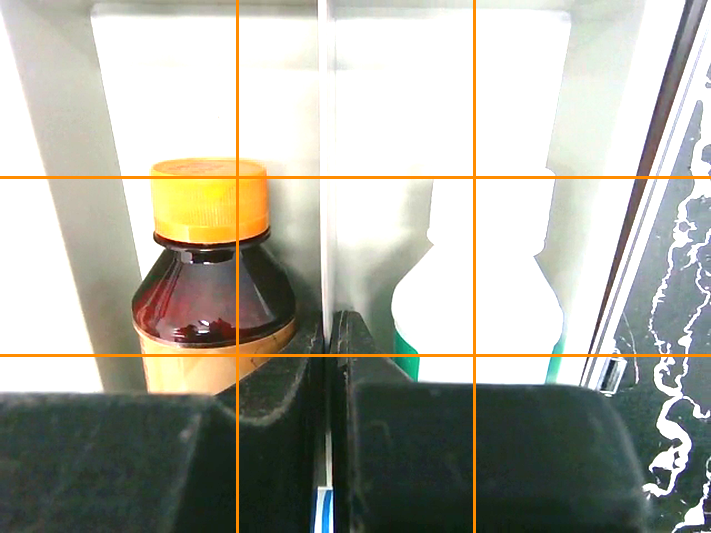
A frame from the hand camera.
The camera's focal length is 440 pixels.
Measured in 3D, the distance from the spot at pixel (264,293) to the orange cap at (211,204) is 2.7 cm.
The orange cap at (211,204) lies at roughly 10.4 cm from the camera.
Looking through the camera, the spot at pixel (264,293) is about 11.6 cm away.
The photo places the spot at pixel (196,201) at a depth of 10.2 cm.
